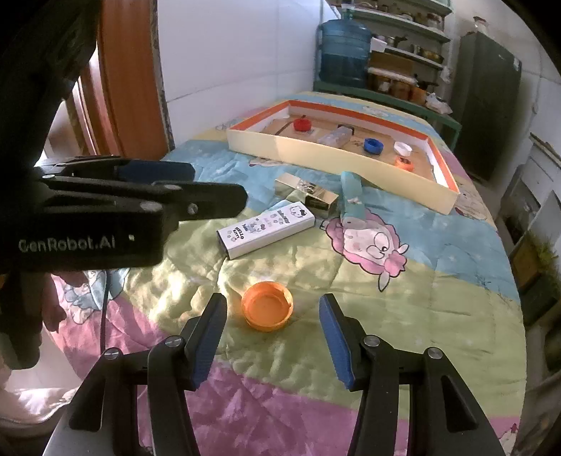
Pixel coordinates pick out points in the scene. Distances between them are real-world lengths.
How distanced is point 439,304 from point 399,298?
39 mm

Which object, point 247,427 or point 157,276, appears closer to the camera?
point 247,427

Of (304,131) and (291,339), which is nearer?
(291,339)

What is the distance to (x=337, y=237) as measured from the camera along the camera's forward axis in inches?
6.98

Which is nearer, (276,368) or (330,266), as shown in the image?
(276,368)

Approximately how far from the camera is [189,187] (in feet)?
0.294

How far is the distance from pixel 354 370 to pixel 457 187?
0.249 metres

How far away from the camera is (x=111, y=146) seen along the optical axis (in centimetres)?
22.5

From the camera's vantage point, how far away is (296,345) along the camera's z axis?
0.115 m

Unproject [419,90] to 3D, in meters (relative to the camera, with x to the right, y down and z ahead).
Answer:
(0.732, -0.736, 0.815)

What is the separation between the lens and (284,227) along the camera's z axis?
169 millimetres

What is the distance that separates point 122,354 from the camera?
2.28 inches

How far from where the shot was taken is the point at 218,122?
389mm

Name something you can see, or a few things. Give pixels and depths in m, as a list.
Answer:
- orange door [132, 85]: 0.194 m
- patterned quilt [403, 318]: 0.125 m
- orange cap [267, 306]: 0.128 m

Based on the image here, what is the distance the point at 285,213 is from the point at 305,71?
90.4 centimetres

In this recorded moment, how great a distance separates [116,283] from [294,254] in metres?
0.145

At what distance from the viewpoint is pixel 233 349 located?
11.2 centimetres

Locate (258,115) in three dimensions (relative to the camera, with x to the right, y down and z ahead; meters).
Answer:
(-0.035, -0.181, 0.322)
